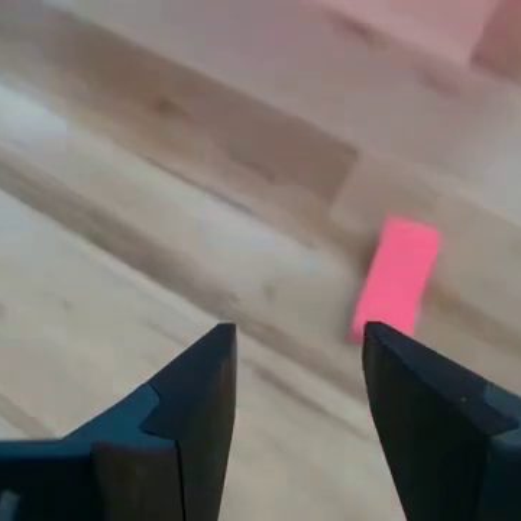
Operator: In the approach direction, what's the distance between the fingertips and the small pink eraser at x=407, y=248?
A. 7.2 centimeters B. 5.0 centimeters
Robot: A. 7.2 centimeters
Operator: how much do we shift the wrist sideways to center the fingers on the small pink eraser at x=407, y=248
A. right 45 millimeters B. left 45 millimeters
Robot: A. right 45 millimeters
